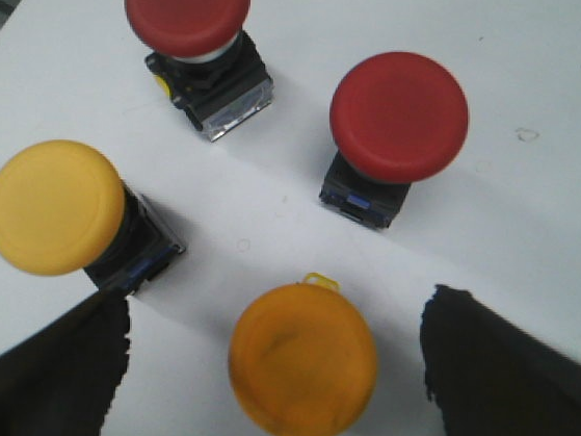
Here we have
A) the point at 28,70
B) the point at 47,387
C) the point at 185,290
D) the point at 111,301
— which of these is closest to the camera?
the point at 47,387

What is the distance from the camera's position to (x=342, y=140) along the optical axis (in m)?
0.14

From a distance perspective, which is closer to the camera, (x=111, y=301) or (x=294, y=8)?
(x=111, y=301)

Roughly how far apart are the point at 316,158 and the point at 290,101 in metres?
0.03

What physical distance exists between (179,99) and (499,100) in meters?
0.14

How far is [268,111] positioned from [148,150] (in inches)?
2.19

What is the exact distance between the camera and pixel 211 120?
7.97 inches

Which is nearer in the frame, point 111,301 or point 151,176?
point 111,301

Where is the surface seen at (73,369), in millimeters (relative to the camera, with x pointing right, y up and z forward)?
(-37, -26, 88)

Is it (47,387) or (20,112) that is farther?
(20,112)

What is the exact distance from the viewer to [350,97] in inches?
5.70

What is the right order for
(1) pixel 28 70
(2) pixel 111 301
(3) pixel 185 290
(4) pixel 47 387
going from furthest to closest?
1. (1) pixel 28 70
2. (3) pixel 185 290
3. (2) pixel 111 301
4. (4) pixel 47 387

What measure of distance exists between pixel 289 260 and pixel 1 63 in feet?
0.53

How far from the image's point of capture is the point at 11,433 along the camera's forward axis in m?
0.07

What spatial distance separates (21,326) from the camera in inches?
8.18

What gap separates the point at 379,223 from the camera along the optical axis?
199mm

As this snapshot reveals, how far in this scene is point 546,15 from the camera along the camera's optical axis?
0.756ft

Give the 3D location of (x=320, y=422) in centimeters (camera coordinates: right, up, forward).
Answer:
(0.7, -5.1, 12.8)

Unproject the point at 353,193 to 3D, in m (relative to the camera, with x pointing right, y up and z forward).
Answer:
(0.022, 0.009, 0.179)

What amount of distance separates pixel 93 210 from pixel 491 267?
15.3 cm

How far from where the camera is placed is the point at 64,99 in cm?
22.7

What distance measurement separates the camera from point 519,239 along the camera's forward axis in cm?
21.1
